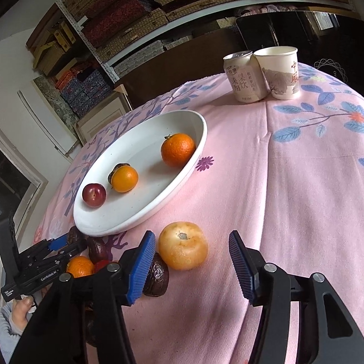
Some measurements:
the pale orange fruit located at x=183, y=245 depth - 5.0in
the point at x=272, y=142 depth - 7.2in
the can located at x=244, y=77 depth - 9.2in
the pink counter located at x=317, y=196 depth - 4.6in
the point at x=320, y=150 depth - 5.4in
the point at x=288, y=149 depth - 6.5in
